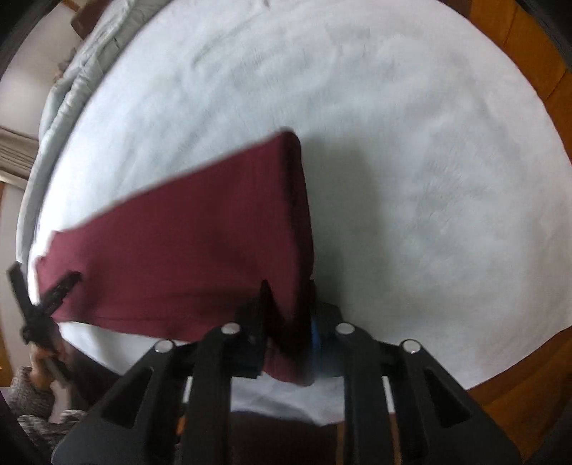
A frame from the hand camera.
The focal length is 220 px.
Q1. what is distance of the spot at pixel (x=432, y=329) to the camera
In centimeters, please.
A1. The depth is 9.8 centimeters.

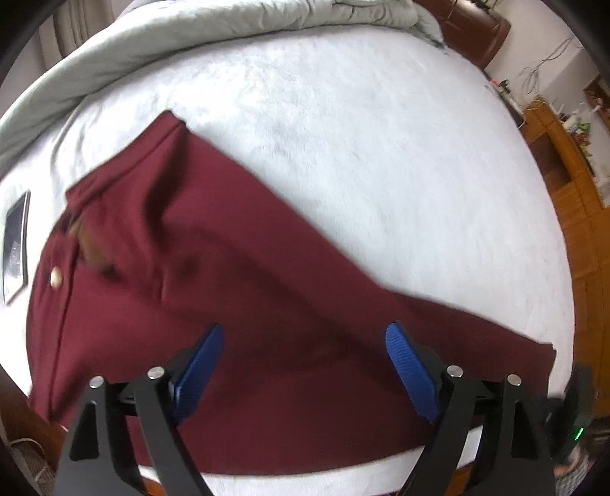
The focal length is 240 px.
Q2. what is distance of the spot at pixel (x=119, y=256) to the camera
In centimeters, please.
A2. The depth is 16.8 centimeters.

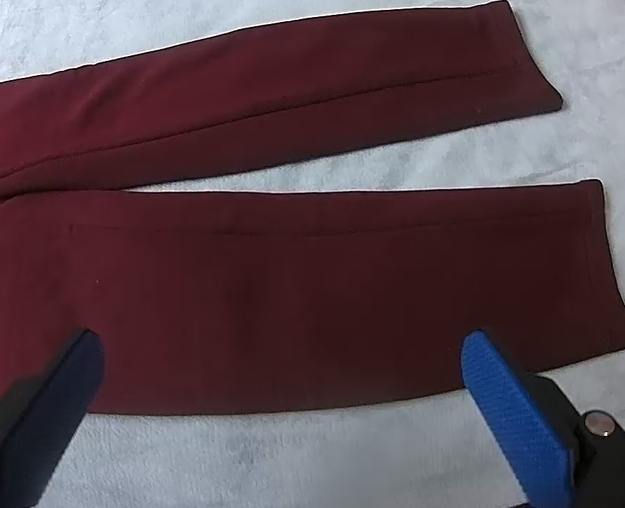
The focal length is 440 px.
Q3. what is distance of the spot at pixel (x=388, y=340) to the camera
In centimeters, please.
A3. The depth is 27.8 centimeters.

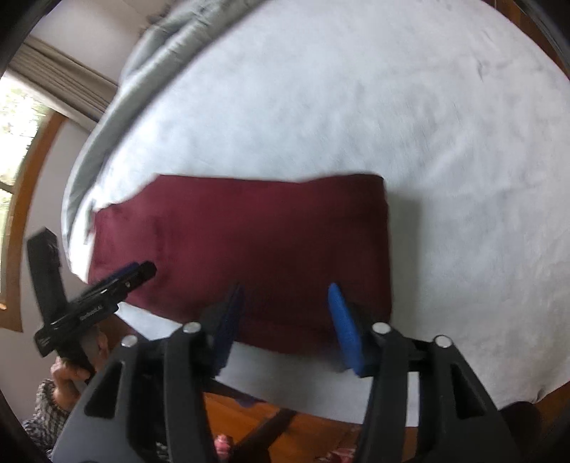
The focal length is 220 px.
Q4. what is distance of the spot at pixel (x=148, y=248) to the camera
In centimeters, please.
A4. The depth is 29.4 centimeters.

